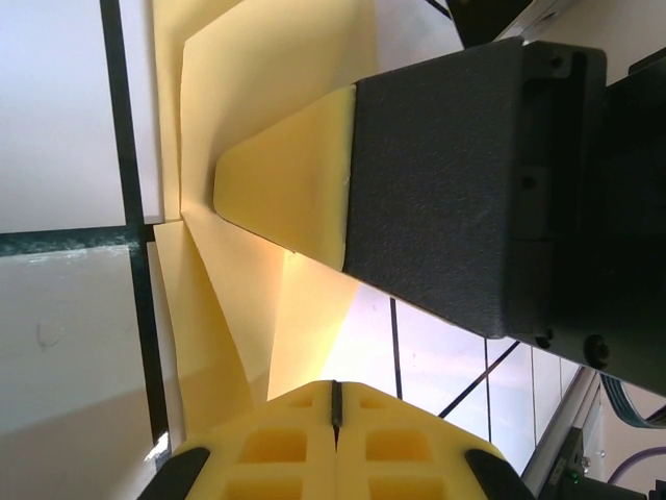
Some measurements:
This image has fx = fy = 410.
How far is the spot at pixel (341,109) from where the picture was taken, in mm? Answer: It's 77 mm away.
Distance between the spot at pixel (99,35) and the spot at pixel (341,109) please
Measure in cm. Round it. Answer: Around 5 cm, point to point.
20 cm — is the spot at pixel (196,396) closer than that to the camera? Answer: yes
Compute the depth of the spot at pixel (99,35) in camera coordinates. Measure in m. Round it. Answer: 0.08 m from the camera.
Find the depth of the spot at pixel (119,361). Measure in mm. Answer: Its depth is about 85 mm.
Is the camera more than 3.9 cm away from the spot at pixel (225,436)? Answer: yes
